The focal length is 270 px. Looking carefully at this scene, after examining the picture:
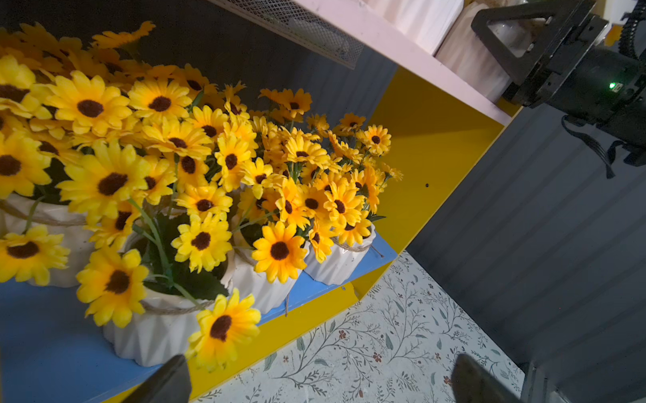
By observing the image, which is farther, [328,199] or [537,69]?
[537,69]

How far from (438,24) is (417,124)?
27.2 centimetres

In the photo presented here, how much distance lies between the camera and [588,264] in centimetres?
60.6

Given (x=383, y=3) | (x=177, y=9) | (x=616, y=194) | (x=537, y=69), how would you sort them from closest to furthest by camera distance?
1. (x=383, y=3)
2. (x=537, y=69)
3. (x=177, y=9)
4. (x=616, y=194)

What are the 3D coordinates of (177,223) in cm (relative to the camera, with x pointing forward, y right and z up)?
(18.5, -10.1, -1.5)

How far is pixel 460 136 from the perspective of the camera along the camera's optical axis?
421 millimetres

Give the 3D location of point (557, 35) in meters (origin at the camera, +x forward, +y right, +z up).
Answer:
(0.240, 0.201, 0.132)

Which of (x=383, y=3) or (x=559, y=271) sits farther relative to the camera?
(x=559, y=271)

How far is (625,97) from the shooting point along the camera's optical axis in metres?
0.252

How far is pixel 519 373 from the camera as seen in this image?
0.636 meters

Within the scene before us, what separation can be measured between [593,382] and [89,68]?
1.017 meters

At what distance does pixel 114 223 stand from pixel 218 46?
1.363 feet

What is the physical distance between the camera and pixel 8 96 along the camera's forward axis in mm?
140

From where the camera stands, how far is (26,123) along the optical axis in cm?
15.9

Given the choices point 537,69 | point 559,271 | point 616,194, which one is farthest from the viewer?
point 559,271

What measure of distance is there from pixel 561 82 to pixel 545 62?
0.023 metres

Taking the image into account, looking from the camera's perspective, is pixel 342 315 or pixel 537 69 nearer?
pixel 537 69

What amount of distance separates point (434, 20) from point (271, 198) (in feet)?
0.572

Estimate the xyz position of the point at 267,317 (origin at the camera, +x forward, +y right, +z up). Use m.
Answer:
(0.286, -0.060, -0.119)

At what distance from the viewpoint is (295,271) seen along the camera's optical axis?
17.6 centimetres

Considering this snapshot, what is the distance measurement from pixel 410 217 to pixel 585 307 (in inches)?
19.94

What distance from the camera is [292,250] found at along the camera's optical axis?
6.89 inches

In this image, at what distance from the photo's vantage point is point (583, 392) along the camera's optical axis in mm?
625
